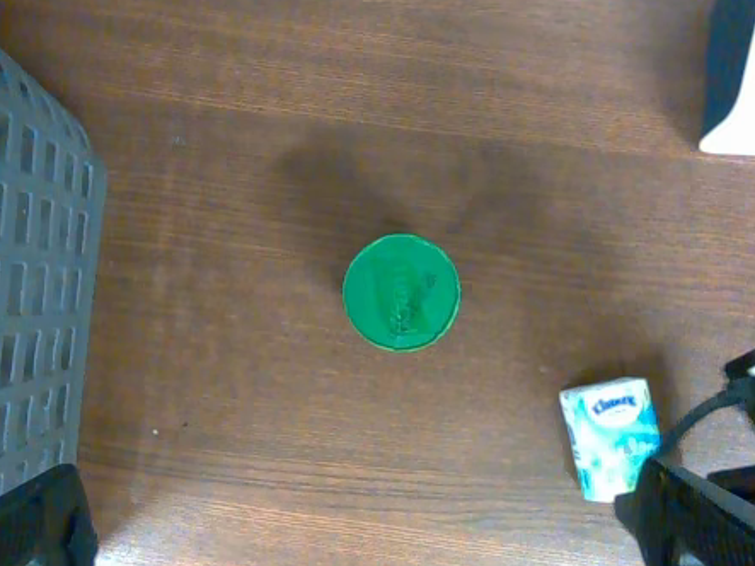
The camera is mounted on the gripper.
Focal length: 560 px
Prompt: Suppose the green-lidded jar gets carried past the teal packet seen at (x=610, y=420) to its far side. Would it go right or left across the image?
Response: Right

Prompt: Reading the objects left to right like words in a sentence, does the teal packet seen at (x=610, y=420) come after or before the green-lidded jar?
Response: After

